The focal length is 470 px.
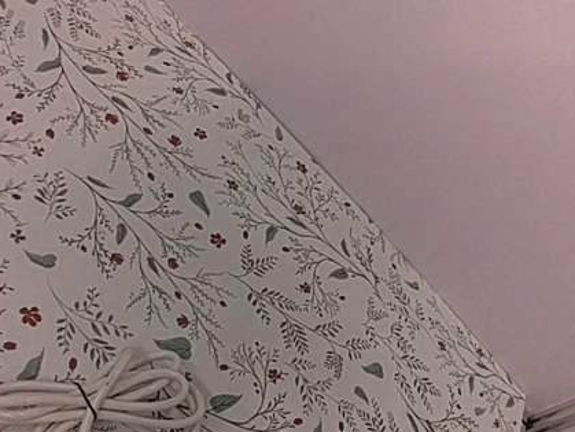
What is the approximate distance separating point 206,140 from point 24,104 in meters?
0.210

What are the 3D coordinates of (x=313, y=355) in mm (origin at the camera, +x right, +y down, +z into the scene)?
(25, 138, 446)

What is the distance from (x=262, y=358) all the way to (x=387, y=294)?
0.715ft

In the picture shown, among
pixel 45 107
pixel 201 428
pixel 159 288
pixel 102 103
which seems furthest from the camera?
pixel 102 103

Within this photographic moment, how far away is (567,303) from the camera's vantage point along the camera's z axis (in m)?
0.542

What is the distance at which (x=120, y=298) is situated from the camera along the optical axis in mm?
362

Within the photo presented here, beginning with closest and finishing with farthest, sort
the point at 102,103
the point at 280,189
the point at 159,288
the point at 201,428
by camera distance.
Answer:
the point at 201,428 < the point at 159,288 < the point at 102,103 < the point at 280,189

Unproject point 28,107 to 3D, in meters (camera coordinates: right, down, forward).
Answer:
(-0.256, -0.108, 0.407)

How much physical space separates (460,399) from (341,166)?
0.346 metres

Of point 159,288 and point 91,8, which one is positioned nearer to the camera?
point 159,288

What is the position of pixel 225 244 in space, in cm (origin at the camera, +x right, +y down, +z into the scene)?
(-6.1, 2.8, 46.2)

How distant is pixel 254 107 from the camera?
2.045 feet

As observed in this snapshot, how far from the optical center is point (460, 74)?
0.496m

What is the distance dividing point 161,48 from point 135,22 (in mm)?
57

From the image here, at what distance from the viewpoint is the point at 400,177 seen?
1.938 feet

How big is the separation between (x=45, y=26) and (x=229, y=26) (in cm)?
25.0

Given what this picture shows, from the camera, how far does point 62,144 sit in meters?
0.410

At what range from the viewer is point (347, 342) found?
1.580ft

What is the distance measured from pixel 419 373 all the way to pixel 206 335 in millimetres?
273

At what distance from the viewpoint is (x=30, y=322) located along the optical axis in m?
0.306

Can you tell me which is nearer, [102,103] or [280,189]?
[102,103]

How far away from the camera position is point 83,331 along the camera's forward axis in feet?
1.078

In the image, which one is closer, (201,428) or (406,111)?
(201,428)
